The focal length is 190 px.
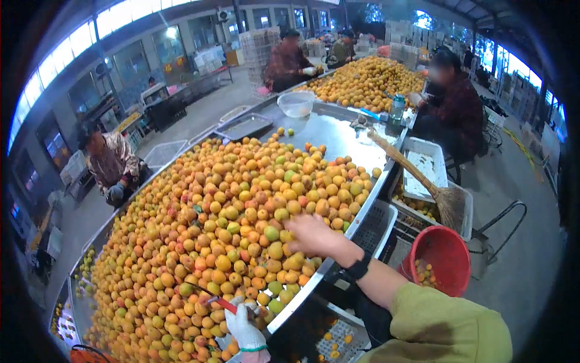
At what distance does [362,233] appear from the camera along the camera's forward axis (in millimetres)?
1010

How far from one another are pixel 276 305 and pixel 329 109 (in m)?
1.107

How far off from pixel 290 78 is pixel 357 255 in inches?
68.79

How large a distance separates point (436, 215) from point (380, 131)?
0.544 metres

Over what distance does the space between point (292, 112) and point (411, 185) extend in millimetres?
815

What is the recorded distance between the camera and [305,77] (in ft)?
5.323

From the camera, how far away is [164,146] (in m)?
1.637

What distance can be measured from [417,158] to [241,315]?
1.124 metres

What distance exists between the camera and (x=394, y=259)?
847mm

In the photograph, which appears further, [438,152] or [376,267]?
[438,152]

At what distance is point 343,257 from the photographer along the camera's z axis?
322 millimetres

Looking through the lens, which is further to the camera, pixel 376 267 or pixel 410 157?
pixel 410 157

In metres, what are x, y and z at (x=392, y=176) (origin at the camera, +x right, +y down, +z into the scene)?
(0.553, -0.043, 0.886)

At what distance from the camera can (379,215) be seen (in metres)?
0.835

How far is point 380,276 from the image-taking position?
0.983 feet

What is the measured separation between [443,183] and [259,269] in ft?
3.144

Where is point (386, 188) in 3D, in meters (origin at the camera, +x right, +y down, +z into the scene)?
(0.491, 0.021, 0.847)

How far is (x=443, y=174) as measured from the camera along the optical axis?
0.740m

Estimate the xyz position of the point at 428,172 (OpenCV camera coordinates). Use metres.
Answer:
(0.804, -0.068, 0.848)

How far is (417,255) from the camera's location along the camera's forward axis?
1.242 metres
